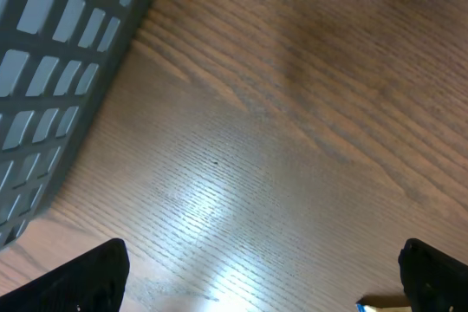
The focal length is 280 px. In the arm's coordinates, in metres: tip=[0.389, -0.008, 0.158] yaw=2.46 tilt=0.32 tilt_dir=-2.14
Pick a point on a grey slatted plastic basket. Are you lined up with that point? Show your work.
Grey slatted plastic basket: pixel (55, 42)
Where the gripper would land: (266, 168)
Gap right in the picture ≈ -0.116 m
Gap up in the picture ≈ 0.086 m
Picture right, in the arm's axes = (cos(yaw), sin(yaw)) = (cos(2.46), sin(2.46)) = (-0.777, 0.630)
Picture up, in the arm's axes = (-sin(yaw), cos(yaw)) = (-0.630, -0.777)
Move = gap right × picture right + gap up × picture up = -0.116 × (-0.777, 0.630) + 0.086 × (-0.630, -0.777) = (0.036, -0.140) m
Target = tip + move = (0.389, -0.008) + (0.036, -0.140) = (0.425, -0.148) m
Distance to move = √(0.036² + (-0.140)²) = 0.145 m
Lined up (within 0.02 m)? 0.145 ≥ 0.02, so no
